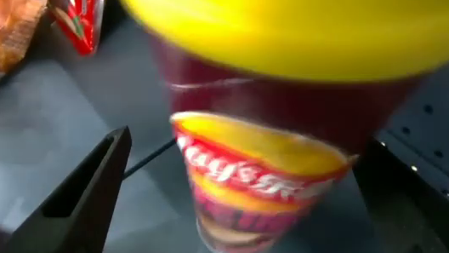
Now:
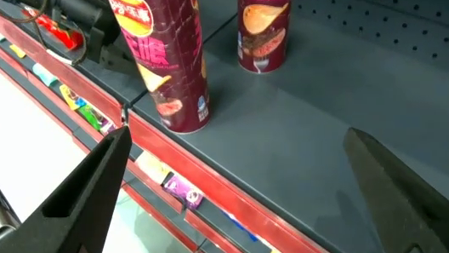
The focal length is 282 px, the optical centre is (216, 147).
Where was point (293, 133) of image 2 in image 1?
out of view
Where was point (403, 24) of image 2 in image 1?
out of view
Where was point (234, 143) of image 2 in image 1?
out of view
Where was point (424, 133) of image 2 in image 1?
out of view
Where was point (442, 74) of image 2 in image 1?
out of view
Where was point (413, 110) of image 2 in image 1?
out of view
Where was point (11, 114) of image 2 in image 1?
out of view
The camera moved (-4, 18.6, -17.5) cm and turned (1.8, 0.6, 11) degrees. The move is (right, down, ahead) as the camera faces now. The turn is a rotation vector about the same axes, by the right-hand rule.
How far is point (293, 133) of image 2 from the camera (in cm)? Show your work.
Same point in image 1: out of view, so can't triangulate
Depth by eye ≈ 33.4 cm
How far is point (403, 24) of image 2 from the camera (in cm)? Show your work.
Same point in image 1: out of view, so can't triangulate
Depth by eye ≈ 36.4 cm
